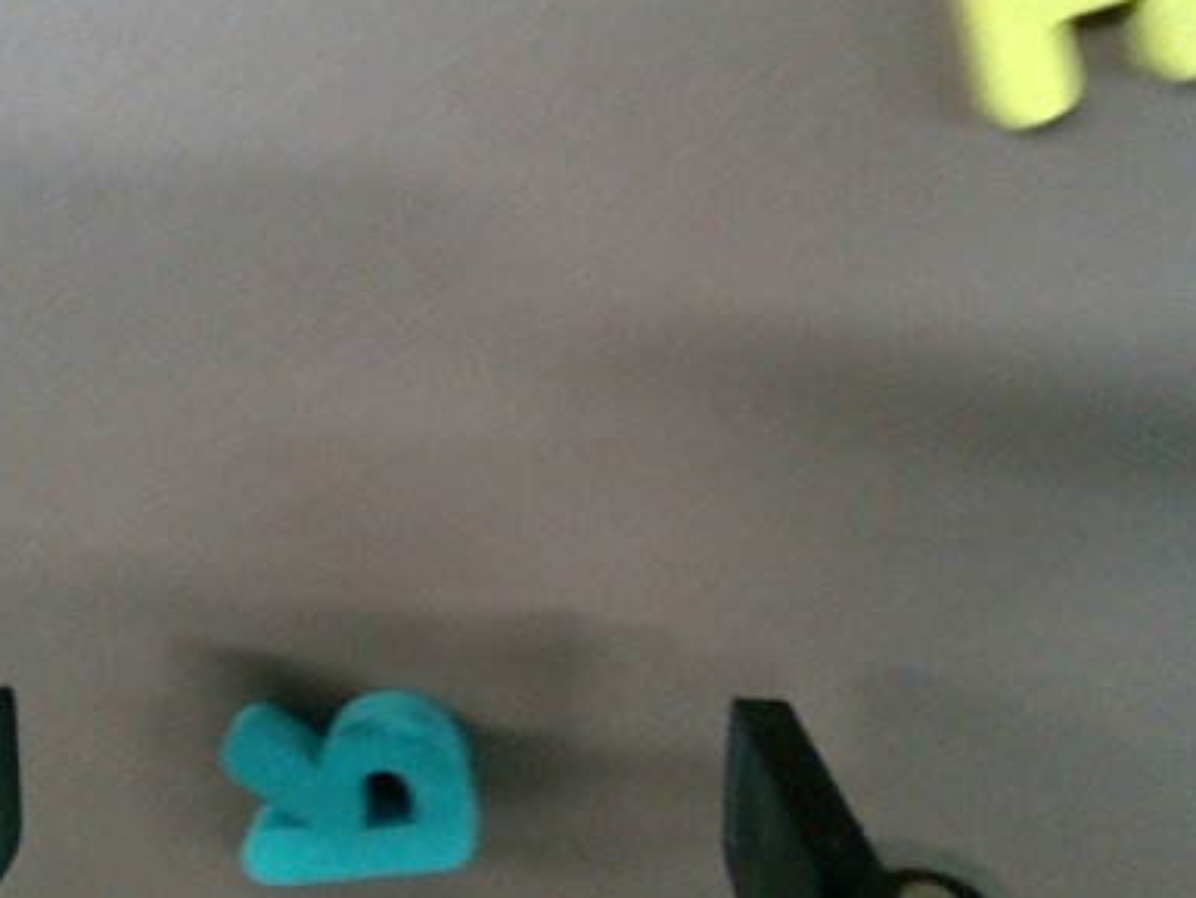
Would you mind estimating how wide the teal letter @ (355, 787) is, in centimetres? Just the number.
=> 3.2
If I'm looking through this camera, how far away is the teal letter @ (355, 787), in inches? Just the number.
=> 6.8
